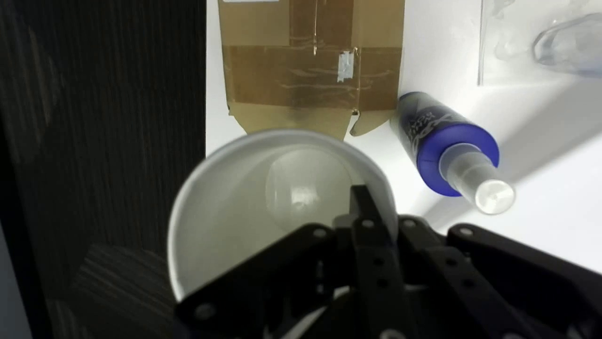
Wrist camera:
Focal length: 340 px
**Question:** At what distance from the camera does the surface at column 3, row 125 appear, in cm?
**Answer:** Roughly 121.2 cm

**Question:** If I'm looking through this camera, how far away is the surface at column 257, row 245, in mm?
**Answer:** Roughly 197 mm

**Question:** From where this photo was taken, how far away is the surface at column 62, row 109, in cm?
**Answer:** Roughly 116.3 cm

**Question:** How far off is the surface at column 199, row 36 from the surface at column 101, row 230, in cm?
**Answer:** Roughly 85.3 cm

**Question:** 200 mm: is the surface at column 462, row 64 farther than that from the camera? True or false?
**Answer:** True

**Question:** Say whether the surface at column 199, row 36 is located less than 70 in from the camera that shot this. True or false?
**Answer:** True

